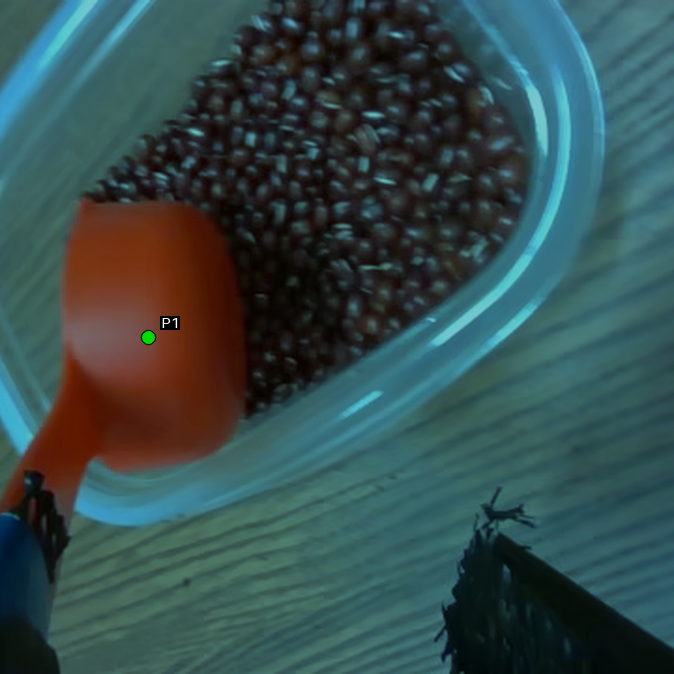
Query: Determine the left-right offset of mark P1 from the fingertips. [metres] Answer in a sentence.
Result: Measured left/right from the fingertips, mark P1 sits 0.023 metres to the left.
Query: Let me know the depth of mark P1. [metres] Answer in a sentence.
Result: The camera sees mark P1 at a depth of 0.128 metres.
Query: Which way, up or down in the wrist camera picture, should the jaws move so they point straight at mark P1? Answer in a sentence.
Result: In the wrist camera image, pointing straight at mark P1 requires the gripper to move up.
